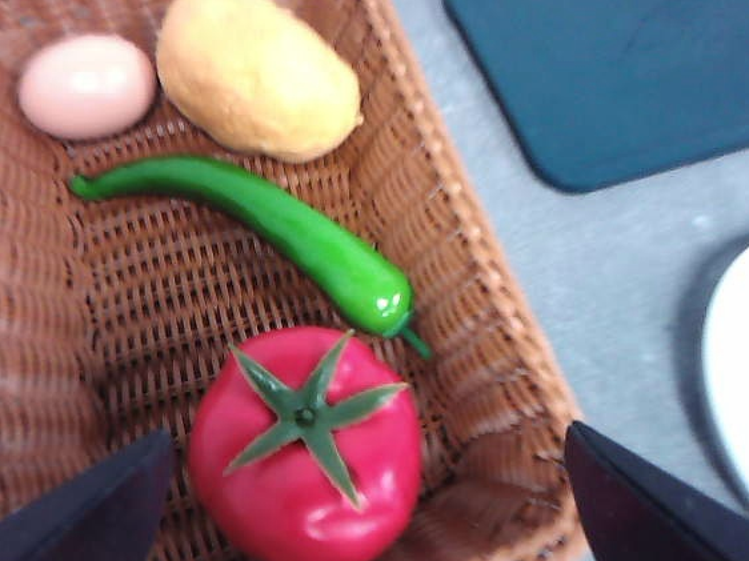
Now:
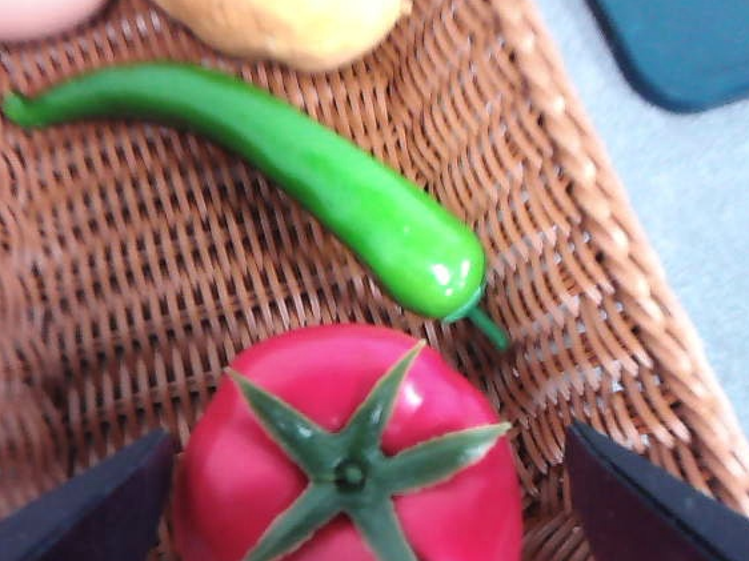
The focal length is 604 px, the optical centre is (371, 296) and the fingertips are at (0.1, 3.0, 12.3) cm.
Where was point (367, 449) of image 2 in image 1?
[316, 400]
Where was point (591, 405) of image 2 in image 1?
[484, 394]
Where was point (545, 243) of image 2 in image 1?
[452, 281]
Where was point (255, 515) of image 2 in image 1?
[243, 436]
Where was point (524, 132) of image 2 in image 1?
[436, 206]
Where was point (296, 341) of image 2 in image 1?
[274, 335]
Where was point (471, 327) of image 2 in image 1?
[405, 343]
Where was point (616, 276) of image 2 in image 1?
[492, 301]
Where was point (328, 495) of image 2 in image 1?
[290, 426]
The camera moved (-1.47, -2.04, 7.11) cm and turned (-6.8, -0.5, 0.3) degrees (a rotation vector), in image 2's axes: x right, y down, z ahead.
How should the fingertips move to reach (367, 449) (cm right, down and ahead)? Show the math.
Same point in image 1: (316, 400)
Lens distortion: small
Without the rotation = (316, 400) rotated by (6.8, 0.5, -0.3) degrees = (322, 328)
Disparity in y = 328 - 449 = -121 px
Pixels from centre = 328 - 296 = 32 px
Depth = (focal length · move down - pixels from centre · move ahead) / disparity = (604 · (-2.04) - 32 · 7.11) / (-121) = (-1232.16 - 227.52) / (-121) = -1459.68 / (-121) = 12.1 cm
Right of the camera = (x - centre x) · depth / focal length = (367 - 371) · 12.1 / 604 = -0.1 cm
Down from the camera = (y - centre y) · depth / focal length = (449 - 296) · 12.1 / 604 = 3.1 cm
Offset = (right, down, depth) - fingertips = (-0.1, 3.1, 12.1) - (0.1, 3.0, 12.3) = (-0.2, 0.1, -0.2) cm
Between the fingers? yes
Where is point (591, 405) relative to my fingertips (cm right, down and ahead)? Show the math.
Same point in image 1: (484, 394)
Lens distortion: small
Without the rotation = (484, 394) rotated by (6.8, 0.5, -0.3) degrees = (488, 321)
Disparity in x = 488 - 591 = -103 px
Pixels from centre = 488 - 371 = 117 px
Depth = (focal length · move right - pixels from centre · move ahead) / disparity = (604 · (-1.47) - 117 · 7.11) / (-103) = (-887.88 - 831.87) / (-103) = -1719.75 / (-103) = 16.7 cm
Right of the camera = (x - centre x) · depth / focal length = (591 - 371) · 16.7 / 604 = 6.1 cm
Down from the camera = (y - centre y) · depth / focal length = (405 - 296) · 16.7 / 604 = 3.0 cm
Offset = (right, down, depth) - fingertips = (6.1, 3.0, 16.7) - (0.1, 3.0, 12.3) = (6.0, 0.0, 4.4) cm
Between the fingers? no
